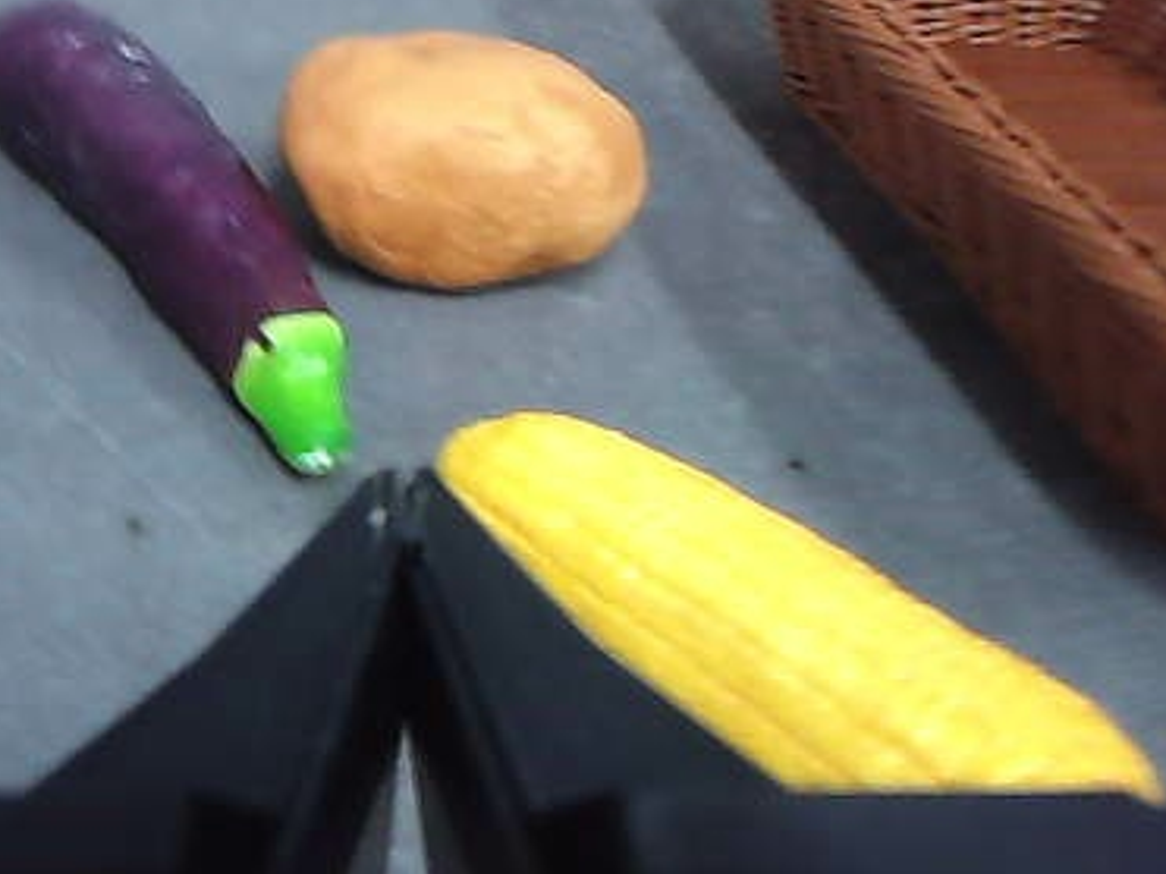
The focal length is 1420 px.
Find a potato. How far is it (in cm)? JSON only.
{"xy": [463, 152], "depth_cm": 32.6}
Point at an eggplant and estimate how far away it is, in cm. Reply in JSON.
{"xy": [158, 212], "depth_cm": 31.5}
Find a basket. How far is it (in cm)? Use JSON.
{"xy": [1133, 180], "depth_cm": 44.5}
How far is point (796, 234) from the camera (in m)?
0.404
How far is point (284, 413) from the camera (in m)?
0.285
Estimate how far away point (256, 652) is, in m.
0.095
